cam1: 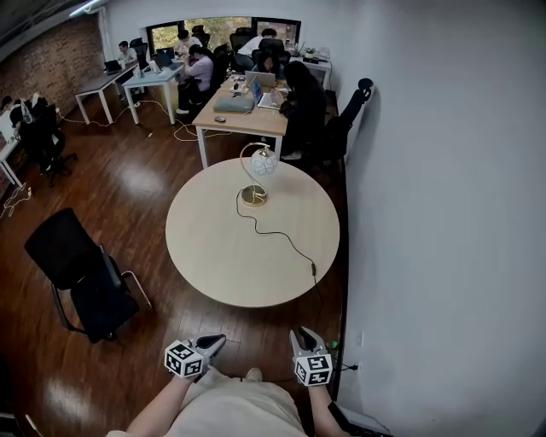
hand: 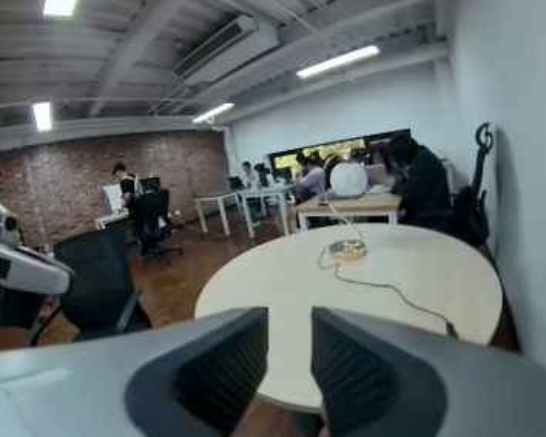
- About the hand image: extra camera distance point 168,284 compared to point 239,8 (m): 0.7
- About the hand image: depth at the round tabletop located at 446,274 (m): 0.6
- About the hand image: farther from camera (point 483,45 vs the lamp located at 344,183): point 483,45
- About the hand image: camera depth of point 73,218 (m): 3.8
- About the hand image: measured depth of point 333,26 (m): 2.2
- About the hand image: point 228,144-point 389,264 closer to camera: point 389,264
